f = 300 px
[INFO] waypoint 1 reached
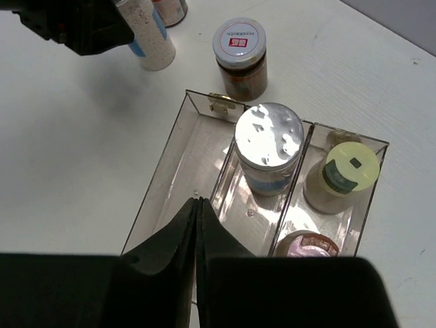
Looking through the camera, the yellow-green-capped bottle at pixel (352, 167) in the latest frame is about 0.27 m away.
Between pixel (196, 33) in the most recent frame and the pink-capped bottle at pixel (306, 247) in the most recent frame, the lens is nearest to the pink-capped bottle at pixel (306, 247) in the most recent frame.
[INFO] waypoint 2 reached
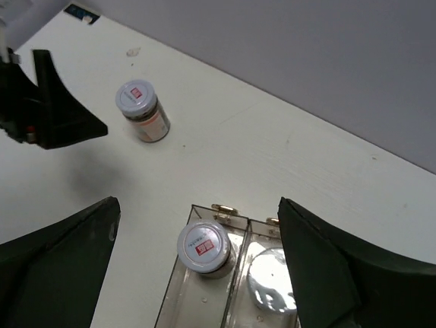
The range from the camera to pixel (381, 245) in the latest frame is 0.41 m.
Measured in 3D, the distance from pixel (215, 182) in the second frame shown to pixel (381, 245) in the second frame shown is 0.25 m.
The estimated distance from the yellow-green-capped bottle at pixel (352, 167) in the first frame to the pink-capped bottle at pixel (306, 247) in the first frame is 0.08 m.
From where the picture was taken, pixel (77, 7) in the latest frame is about 0.73 m away.
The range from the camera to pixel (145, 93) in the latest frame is 0.45 m.
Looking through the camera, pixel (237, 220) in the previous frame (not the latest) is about 0.38 m away.
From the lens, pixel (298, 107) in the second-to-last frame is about 0.41 m away.
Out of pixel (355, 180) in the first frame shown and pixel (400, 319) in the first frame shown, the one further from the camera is pixel (400, 319) in the first frame shown.
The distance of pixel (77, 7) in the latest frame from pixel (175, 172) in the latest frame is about 0.54 m.
